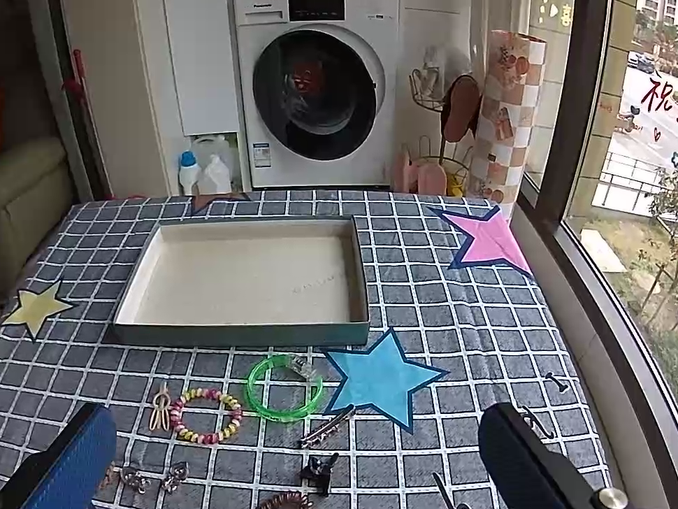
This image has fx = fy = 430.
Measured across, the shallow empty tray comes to 0.30 m.
